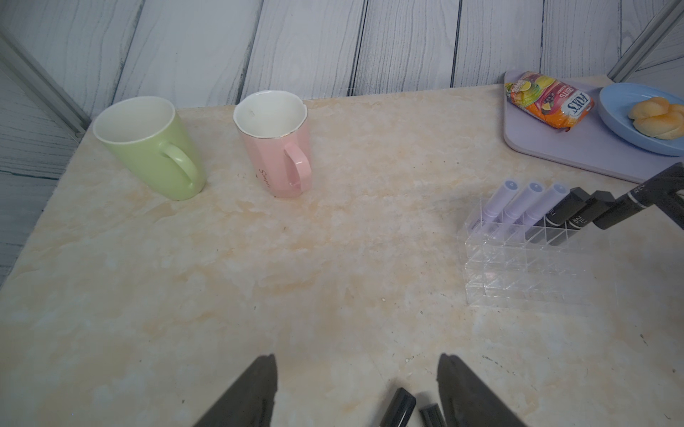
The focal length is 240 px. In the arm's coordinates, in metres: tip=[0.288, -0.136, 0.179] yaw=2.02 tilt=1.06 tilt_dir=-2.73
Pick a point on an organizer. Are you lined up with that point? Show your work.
Organizer: pixel (552, 272)
Spot straight below the gripper: (338, 382)
Offset right in the picture ≈ 0.267 m
Offset up in the picture ≈ 0.113 m
Picture right, in the arm's axes = (cos(yaw), sin(yaw)) = (cos(2.02), sin(2.02)) = (-0.434, 0.901)
Picture up, in the arm's axes = (-sin(yaw), cos(yaw)) = (-0.901, -0.434)
Move = offset right * picture right + offset up * picture up = 0.267 * (-0.434, 0.901) + 0.113 * (-0.901, -0.434) = (-0.218, 0.192) m
New position = tip + move = (0.288, -0.136) + (-0.218, 0.192) = (0.070, 0.056) m
Length of the move = sqrt((-0.218)^2 + 0.192^2) = 0.290 m
Lined up (within 0.02 m)? 0.290 >= 0.02, so no
